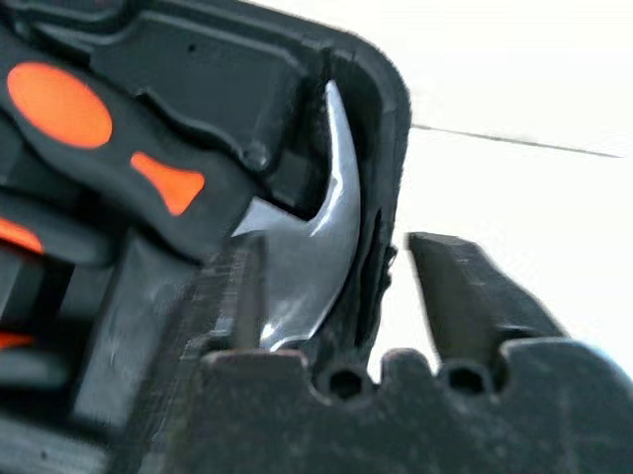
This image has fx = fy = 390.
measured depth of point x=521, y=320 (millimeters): 66
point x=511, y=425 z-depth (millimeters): 50
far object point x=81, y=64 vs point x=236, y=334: point x=81, y=64
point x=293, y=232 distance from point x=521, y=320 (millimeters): 76
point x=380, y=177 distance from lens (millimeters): 132
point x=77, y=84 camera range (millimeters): 134
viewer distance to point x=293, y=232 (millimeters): 127
